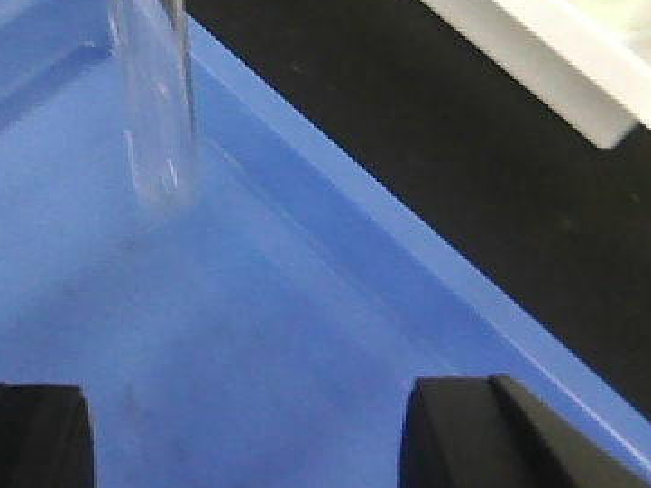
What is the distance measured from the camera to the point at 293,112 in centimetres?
36.6

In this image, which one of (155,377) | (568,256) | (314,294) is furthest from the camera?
(568,256)

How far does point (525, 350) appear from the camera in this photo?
0.345 meters

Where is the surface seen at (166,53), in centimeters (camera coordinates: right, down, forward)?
(-3.9, -4.7, 21.5)

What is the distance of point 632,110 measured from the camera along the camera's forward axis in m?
0.364

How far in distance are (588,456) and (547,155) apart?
0.352 m

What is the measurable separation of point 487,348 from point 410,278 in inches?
1.52

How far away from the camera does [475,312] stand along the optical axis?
0.348 meters

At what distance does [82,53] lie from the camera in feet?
1.270

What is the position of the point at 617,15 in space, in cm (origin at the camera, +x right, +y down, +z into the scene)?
(13.5, -10.7, 42.8)

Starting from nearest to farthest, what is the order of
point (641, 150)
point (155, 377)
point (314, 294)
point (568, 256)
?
point (155, 377) < point (314, 294) < point (568, 256) < point (641, 150)

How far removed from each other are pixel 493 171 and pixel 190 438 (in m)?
0.187

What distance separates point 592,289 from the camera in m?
0.406

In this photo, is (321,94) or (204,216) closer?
(204,216)

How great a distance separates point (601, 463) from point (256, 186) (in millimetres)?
285

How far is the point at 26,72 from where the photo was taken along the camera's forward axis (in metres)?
0.378

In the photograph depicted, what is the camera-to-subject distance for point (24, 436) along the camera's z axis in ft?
0.324

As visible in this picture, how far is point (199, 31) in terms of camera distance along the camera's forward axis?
37.2 cm

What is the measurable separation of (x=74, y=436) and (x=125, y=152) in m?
0.289

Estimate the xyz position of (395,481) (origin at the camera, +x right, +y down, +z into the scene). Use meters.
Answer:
(0.026, 0.089, 0.344)

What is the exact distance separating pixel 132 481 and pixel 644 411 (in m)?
0.210

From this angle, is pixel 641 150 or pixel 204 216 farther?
pixel 641 150

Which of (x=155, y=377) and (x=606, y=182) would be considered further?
(x=606, y=182)
